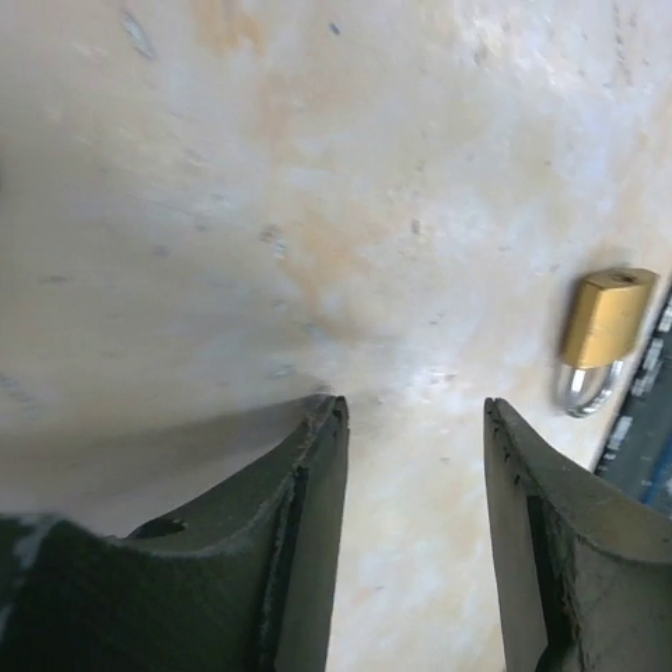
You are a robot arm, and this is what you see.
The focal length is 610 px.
I need to move sideways to line up with the brass padlock at (613,293), and the move is 6.7 cm to the right.
Along the camera's viewing axis, the brass padlock at (613,293) is 20.4 cm out.
